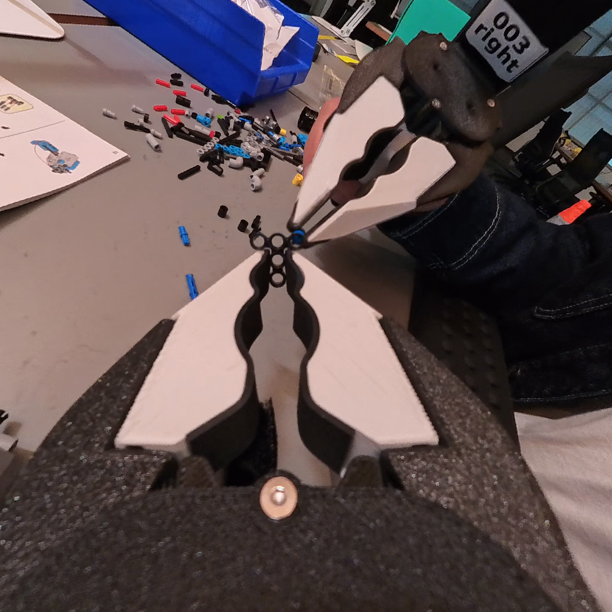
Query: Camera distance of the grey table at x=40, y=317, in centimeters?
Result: 16.2 centimeters.
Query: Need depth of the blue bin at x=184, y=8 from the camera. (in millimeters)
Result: 359 millimeters.
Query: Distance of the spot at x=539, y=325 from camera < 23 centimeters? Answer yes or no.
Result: No.
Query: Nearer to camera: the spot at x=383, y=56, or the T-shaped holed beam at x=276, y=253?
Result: The T-shaped holed beam at x=276, y=253.
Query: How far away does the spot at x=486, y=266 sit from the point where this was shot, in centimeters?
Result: 32.5 centimeters.
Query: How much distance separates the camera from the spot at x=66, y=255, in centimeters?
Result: 18.7 centimeters.
